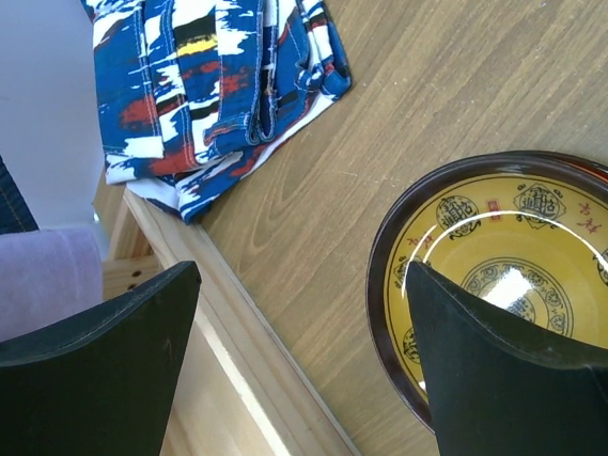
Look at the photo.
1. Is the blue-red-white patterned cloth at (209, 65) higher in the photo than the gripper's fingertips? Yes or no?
yes
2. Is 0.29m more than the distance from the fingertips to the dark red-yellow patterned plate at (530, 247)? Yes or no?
yes
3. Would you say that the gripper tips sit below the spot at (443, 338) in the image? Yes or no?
no
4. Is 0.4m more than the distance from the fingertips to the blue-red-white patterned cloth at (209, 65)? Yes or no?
yes
